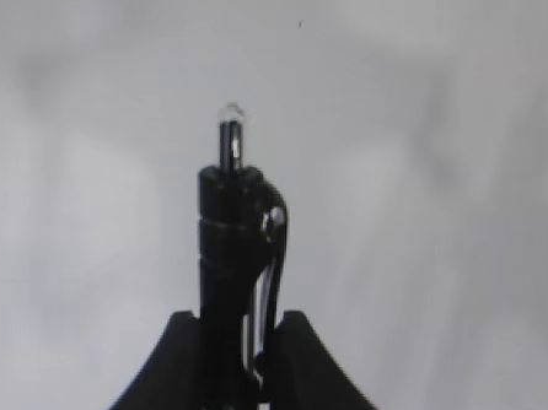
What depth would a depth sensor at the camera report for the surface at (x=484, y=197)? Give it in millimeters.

about 226 mm

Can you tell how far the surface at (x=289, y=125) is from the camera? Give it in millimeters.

about 227 mm

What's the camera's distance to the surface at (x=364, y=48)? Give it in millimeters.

about 226 mm

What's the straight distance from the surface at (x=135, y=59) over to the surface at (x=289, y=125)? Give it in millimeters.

about 64 mm

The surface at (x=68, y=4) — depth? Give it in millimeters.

about 228 mm

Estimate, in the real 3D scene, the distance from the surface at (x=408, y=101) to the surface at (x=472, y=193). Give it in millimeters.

about 41 mm

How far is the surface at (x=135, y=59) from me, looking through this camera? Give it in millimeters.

about 228 mm

